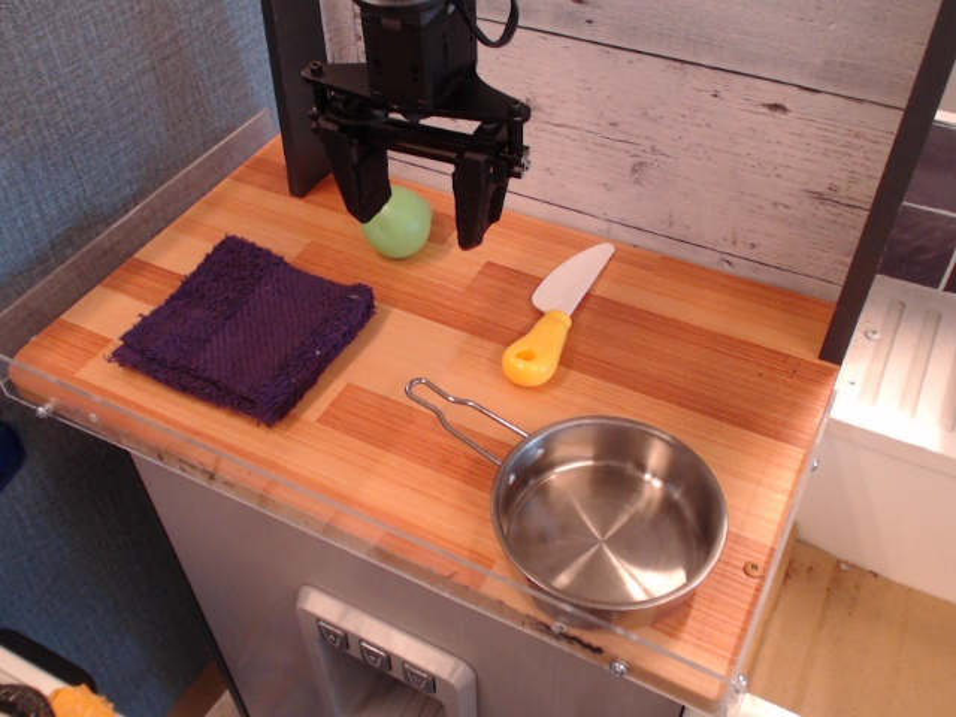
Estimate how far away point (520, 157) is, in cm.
36.9
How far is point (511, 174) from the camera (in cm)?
37.4
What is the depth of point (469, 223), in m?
0.390
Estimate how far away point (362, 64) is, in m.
0.392
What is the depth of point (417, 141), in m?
0.384
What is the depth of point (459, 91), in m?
0.372
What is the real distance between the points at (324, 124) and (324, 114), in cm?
0.6
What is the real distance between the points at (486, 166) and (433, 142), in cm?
2.9
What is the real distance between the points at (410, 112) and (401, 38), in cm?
3.1
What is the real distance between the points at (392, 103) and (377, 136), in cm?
2.8
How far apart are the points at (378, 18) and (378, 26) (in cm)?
0.3
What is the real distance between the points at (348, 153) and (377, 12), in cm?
7.4
